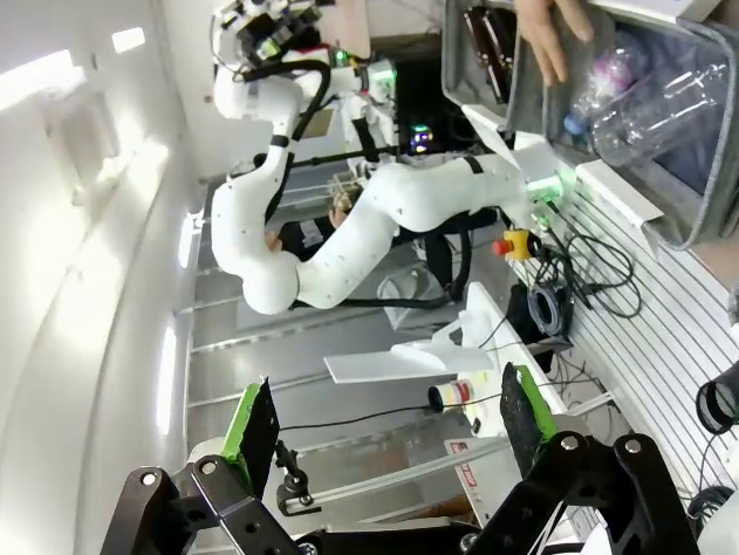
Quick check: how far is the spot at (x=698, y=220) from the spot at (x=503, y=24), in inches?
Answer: Approximately 19.4 inches.
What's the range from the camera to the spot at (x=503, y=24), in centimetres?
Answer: I'd estimate 61.5 centimetres.
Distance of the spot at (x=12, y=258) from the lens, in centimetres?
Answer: Somewhere near 145.7 centimetres.
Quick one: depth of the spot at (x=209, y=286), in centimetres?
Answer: Its depth is about 420.7 centimetres.
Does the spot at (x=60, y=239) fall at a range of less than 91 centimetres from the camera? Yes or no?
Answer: no
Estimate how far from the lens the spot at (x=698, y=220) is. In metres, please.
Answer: Roughly 0.309 metres from the viewpoint.
